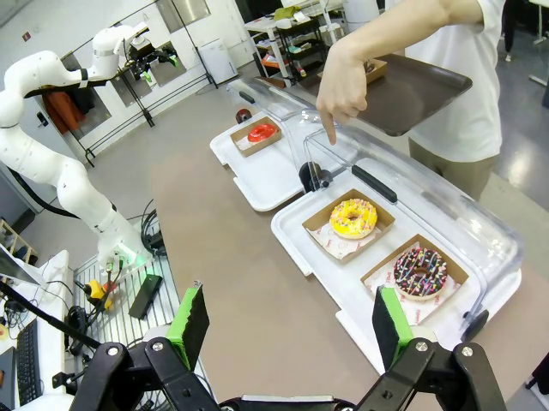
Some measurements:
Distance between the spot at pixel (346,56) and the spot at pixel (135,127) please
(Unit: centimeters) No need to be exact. 434
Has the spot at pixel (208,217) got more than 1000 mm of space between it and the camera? No.
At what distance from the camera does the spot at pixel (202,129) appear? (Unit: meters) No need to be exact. 3.15
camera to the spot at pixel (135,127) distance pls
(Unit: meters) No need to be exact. 4.03
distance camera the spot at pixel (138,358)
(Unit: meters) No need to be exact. 0.09
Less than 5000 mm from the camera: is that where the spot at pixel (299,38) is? Yes.
